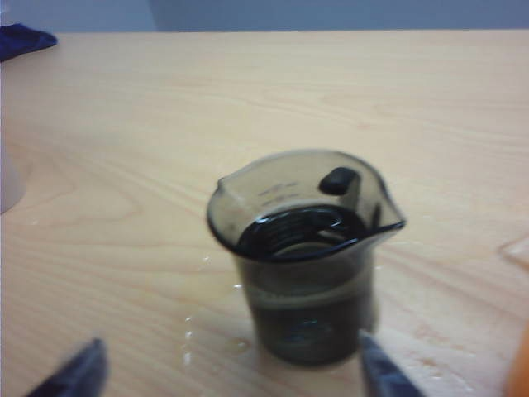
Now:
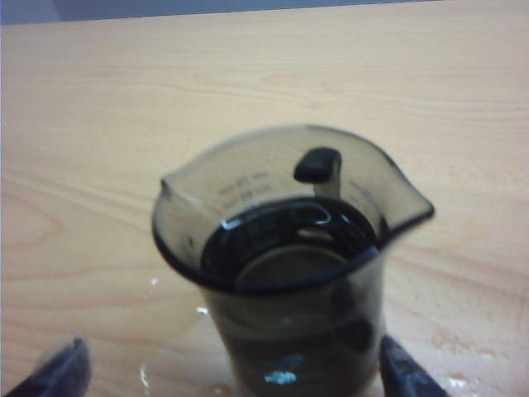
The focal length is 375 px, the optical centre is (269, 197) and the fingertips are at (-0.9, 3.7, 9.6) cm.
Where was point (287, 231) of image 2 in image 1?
[310, 230]
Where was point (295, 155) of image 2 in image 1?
[321, 171]
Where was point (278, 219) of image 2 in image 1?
[303, 220]
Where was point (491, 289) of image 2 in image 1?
[478, 300]
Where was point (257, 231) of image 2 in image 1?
[285, 227]
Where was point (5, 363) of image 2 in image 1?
[93, 304]
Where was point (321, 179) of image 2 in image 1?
[339, 193]
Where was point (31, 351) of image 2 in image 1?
[112, 298]
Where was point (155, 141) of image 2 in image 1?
[221, 147]
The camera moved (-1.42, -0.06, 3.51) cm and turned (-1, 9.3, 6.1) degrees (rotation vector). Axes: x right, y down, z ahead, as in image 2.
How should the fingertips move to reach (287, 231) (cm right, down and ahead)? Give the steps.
Match in image 1: (310, 230)
Lens distortion: small
Corrected for the turn = (310, 230) rotated by (1, -9.3, -6.1) degrees = (252, 222)
Disparity in x = 252 − 287 = -35 px
Pixels from centre = 252 − 269 = -17 px
Depth = (focal length × move right − pixels from centre × move ahead) / disparity = (375 × (-1.42) − (-17) × 3.51) / (-35) = (-532.5 − (-59.67)) / (-35) = -472.83 / (-35) = 13.5 cm
Right of the camera = (x − centre x) × depth / focal length = (287 − 269) × 13.5 / 375 = 0.6 cm
Down from the camera = (y − centre y) × depth / focal length = (231 − 197) × 13.5 / 375 = 1.2 cm
From the fingertips = (right, down, depth) − fingertips = (0.6, 1.2, 13.5) − (-0.9, 3.7, 9.6) = (1.5, -2.5, 3.9) cm
Between the fingers? no
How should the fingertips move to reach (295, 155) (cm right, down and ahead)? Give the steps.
Match in image 1: (321, 171)
Lens distortion: small
Corrected for the turn = (321, 171) rotated by (1, -9.3, -6.1) degrees = (257, 163)
Disparity in x = 257 − 295 = -38 px
Pixels from centre = 257 − 269 = -12 px
Depth = (focal length × move right − pixels from centre × move ahead) / disparity = (375 × (-1.42) − (-12) × 3.51) / (-38) = (-532.5 − (-42.12)) / (-38) = -490.38 / (-38) = 12.9 cm
Right of the camera = (x − centre x) × depth / focal length = (295 − 269) × 12.9 / 375 = 0.9 cm
Down from the camera = (y − centre y) × depth / focal length = (155 − 197) × 12.9 / 375 = -1.4 cm
From the fingertips = (right, down, depth) − fingertips = (0.9, -1.4, 12.9) − (-0.9, 3.7, 9.6) = (1.8, -5.1, 3.3) cm
Between the fingers? no
